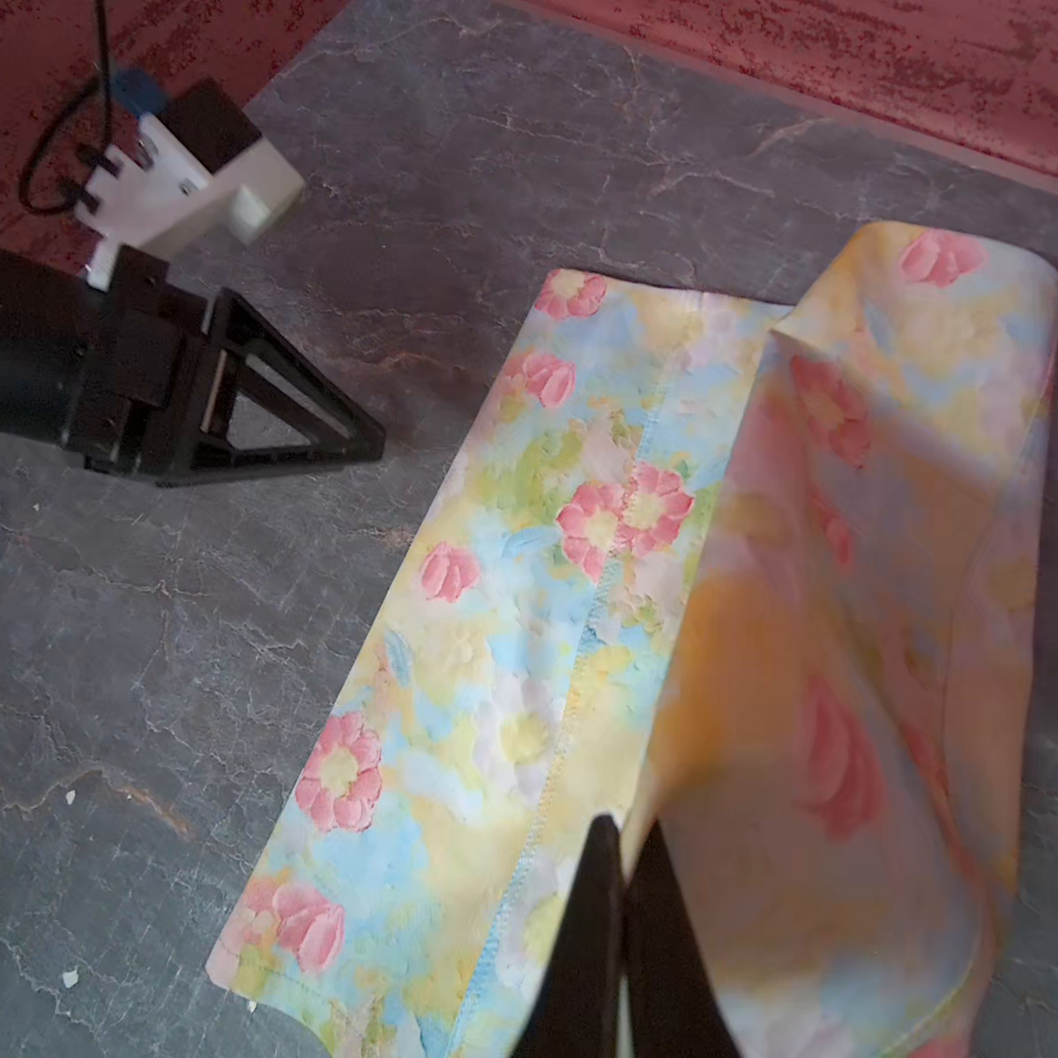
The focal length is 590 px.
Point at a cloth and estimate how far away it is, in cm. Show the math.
Pixel: (650, 585)
Edge pixels: (377, 619), (1030, 672)
Size in the image = √((1030 − 377)² + (672 − 619)²) = 655 px
Actual size ≈ 30.0 cm
Distance = focal length × actual size / size in the image = 590 × 30.0 / 655 = 27.0 cm
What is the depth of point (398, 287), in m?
0.395
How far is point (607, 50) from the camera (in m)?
0.430
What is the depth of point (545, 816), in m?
0.260
